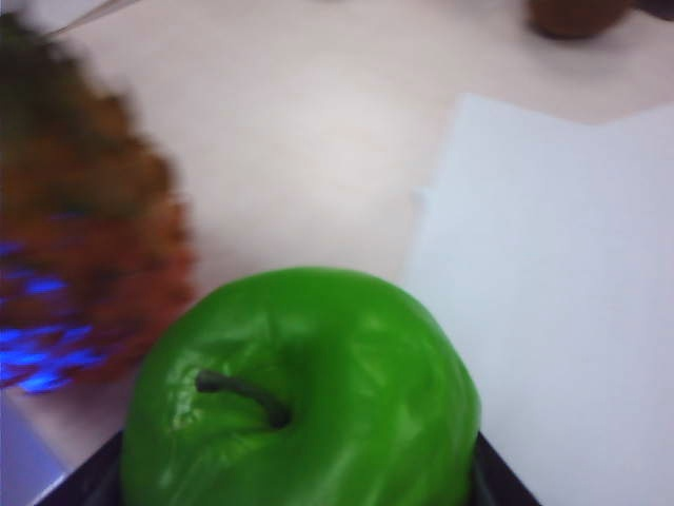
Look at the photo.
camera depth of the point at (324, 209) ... 0.241m.
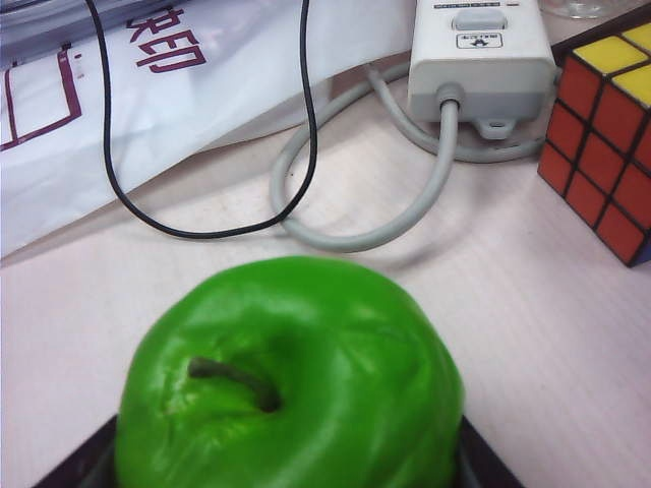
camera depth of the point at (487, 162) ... 0.206m.
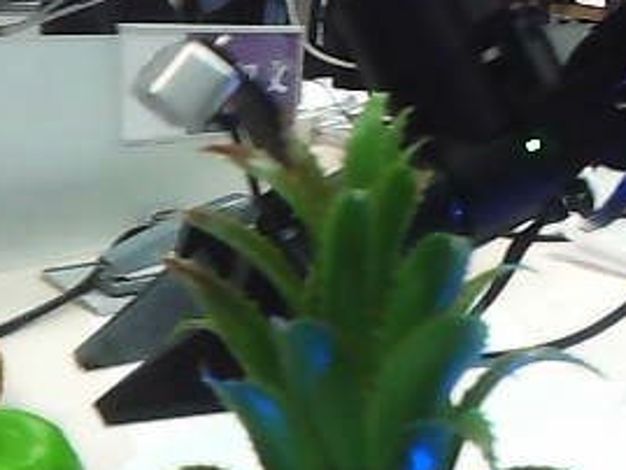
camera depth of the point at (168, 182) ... 0.854m.
